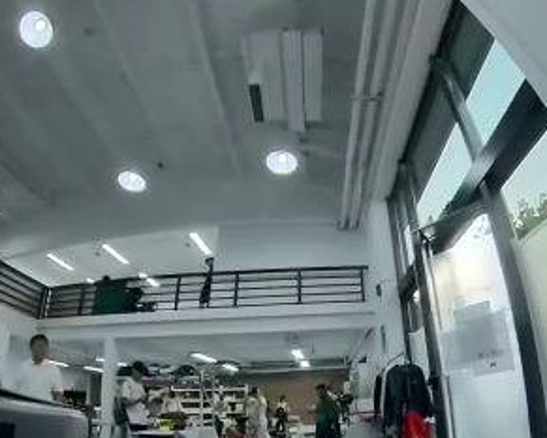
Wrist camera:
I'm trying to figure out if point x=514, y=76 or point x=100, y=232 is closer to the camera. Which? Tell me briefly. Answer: Point x=514, y=76.
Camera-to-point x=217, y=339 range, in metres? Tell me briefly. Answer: Its depth is about 5.13 m.
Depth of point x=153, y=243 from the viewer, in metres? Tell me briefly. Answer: The camera is 6.95 m from point x=153, y=243.
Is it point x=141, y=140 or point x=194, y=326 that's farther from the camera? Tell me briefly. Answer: I think point x=141, y=140.
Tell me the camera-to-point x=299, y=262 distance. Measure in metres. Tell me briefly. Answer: Around 5.59 m.
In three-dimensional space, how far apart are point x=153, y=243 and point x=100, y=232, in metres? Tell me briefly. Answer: About 1.24 m apart.
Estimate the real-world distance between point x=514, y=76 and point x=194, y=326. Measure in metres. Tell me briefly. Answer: I'd say 5.47 m.
